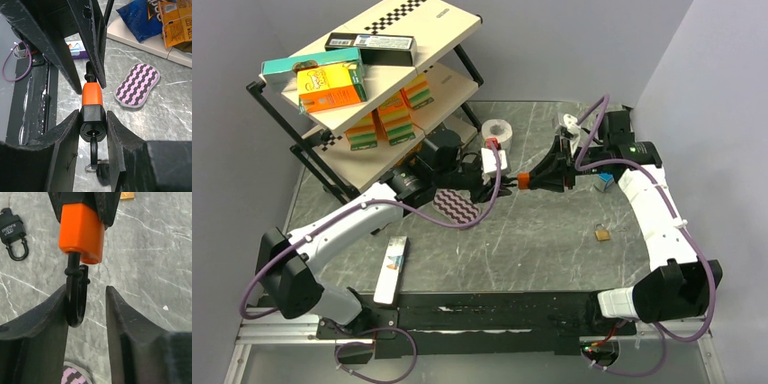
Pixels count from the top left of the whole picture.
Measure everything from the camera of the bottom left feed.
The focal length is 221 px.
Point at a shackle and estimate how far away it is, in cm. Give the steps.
Location: (76, 303)
Edge pixels: (77, 253), (77, 326)
Size in the image = 326 - 253 = 73 px
Real size ≈ 4.2 cm
Distance = focal length * real size / size in the image = 221 * 4.2 / 73 = 12.7 cm
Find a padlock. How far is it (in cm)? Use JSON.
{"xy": [82, 231], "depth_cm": 12.0}
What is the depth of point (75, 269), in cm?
12.0
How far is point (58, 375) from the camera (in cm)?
10.0
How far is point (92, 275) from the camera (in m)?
0.435
